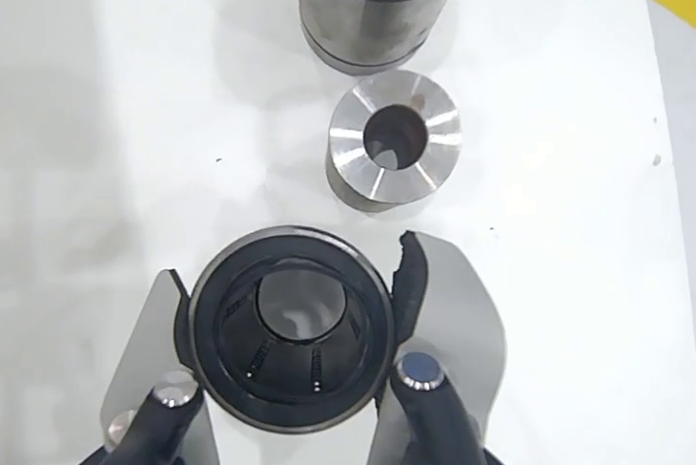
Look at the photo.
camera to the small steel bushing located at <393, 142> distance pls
135 millimeters
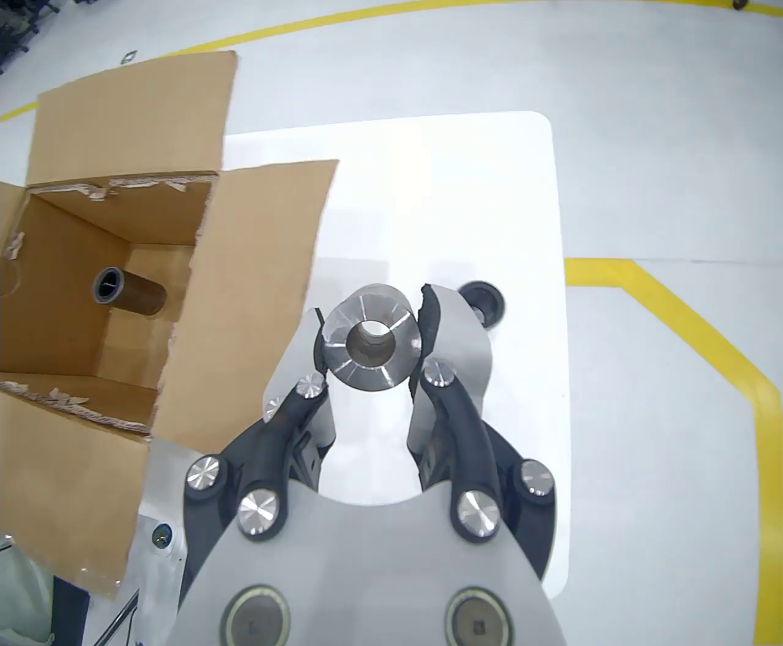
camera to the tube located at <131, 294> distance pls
373 millimeters
